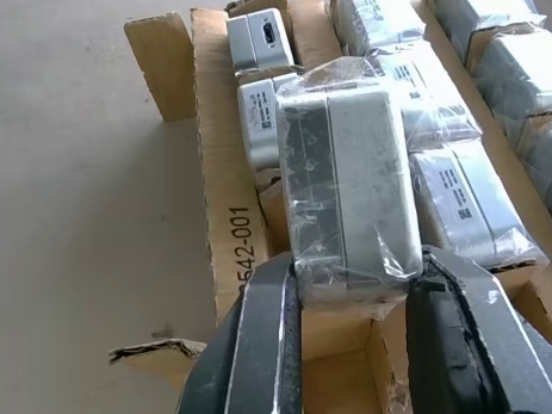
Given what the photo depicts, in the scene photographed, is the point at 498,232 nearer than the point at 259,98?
Yes

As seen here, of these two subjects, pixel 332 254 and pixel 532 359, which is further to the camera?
pixel 332 254

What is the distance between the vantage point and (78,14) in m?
0.297

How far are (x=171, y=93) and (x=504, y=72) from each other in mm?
138

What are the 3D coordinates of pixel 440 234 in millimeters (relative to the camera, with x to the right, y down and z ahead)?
(47, 8, 130)

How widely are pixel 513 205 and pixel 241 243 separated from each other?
0.082m

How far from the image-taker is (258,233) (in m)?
0.149

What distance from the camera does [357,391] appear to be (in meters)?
0.137

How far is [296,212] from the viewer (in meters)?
0.089

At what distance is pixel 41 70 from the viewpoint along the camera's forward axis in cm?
26.9

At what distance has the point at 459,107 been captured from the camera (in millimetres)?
153

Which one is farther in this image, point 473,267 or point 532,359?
point 473,267

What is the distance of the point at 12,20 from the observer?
301 mm

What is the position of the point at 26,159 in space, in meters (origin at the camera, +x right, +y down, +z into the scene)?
(-0.118, -0.022, 0.231)

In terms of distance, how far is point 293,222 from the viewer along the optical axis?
0.292 ft

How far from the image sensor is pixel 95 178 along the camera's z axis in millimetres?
220

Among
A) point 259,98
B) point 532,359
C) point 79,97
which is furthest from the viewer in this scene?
point 79,97

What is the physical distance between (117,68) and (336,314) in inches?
8.59

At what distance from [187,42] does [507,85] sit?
0.416ft

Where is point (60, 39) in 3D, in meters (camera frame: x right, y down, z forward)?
(-0.124, -0.096, 0.284)

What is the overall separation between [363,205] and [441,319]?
2.6cm

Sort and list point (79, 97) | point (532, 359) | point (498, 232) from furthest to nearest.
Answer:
point (79, 97) > point (498, 232) > point (532, 359)

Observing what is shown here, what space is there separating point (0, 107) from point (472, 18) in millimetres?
231
